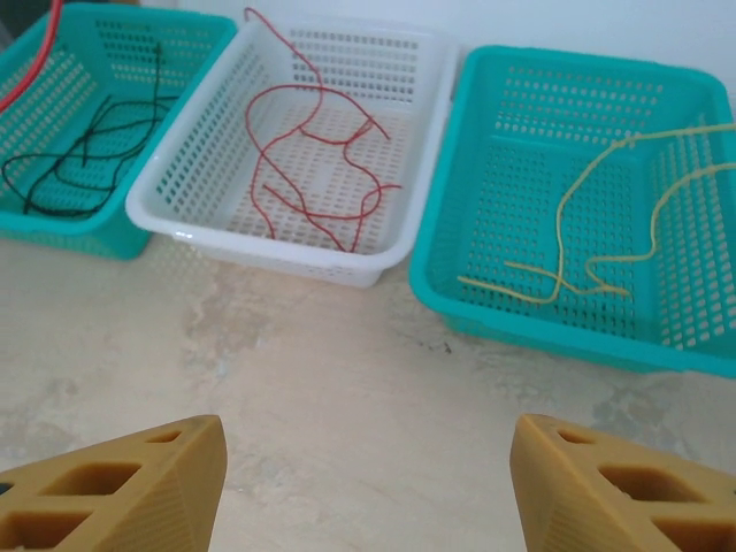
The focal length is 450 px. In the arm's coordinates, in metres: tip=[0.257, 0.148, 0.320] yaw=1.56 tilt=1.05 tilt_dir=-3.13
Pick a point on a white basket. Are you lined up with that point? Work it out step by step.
White basket: pixel (190, 194)
Going straight down, the gripper lands at: (383, 536)
Gap right in the image ≈ -0.198 m
Gap up in the image ≈ 0.304 m
Image right, in the arm's axes = (cos(yaw), sin(yaw)) = (cos(1.56), sin(1.56)) = (0.011, 1.000)
Image up, in the arm's axes = (-sin(yaw), cos(yaw)) = (-1.000, 0.011)
Move = gap right × image right + gap up × image up = -0.198 × (0.011, 1.000) + 0.304 × (-1.000, 0.011) = (-0.306, -0.195) m
New position = tip + move = (0.257, 0.148) + (-0.306, -0.195) = (-0.049, -0.047) m
Distance to move = √((-0.306)² + (-0.195)²) = 0.363 m
Lined up (within 0.02 m)? 0.363 ≥ 0.02, so no
